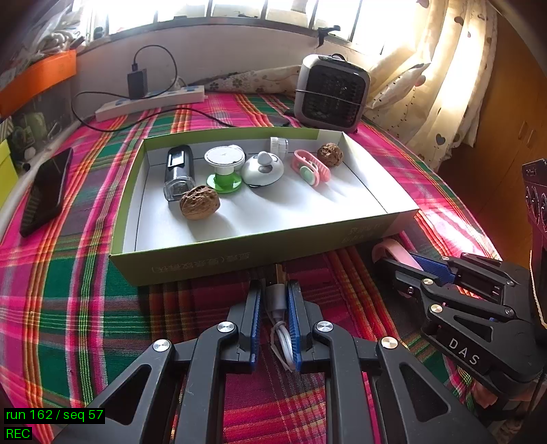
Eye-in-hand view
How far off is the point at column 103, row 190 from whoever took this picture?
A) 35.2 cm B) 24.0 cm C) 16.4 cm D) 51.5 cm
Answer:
C
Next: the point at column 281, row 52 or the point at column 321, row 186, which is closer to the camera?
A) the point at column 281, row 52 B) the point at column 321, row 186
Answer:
B
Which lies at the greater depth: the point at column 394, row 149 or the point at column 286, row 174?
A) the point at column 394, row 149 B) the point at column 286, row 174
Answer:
A
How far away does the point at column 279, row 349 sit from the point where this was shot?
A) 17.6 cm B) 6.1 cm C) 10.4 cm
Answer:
C
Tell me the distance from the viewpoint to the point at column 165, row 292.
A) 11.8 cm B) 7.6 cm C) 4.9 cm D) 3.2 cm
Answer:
A
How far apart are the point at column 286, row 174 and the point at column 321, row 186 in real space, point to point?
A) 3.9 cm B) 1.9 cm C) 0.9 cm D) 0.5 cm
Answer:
A
